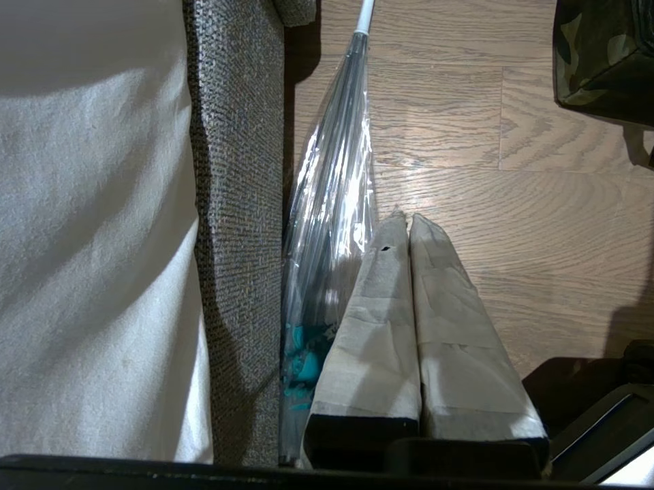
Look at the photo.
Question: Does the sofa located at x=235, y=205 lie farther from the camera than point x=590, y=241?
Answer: No

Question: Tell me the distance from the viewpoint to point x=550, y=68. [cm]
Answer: The camera is 53.0 cm from point x=550, y=68.

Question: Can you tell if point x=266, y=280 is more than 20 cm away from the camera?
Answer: Yes

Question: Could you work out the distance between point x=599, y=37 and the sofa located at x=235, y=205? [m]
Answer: approx 0.404 m

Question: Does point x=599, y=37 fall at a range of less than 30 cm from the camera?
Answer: No

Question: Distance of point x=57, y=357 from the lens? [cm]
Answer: Depth: 14.8 cm.

